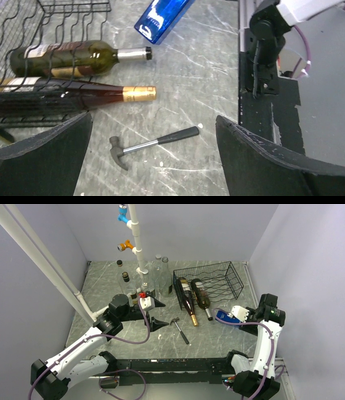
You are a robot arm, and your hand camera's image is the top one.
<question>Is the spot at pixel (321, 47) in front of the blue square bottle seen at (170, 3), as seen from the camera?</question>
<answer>Nope.</answer>
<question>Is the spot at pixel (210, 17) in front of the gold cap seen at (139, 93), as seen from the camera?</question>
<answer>Nope.</answer>
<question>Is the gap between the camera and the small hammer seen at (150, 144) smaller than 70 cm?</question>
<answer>Yep.</answer>
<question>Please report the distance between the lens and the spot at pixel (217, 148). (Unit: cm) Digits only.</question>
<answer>40.5</answer>
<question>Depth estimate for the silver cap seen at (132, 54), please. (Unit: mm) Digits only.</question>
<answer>438</answer>
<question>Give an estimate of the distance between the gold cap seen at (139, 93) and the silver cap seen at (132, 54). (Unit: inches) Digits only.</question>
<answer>3.5</answer>
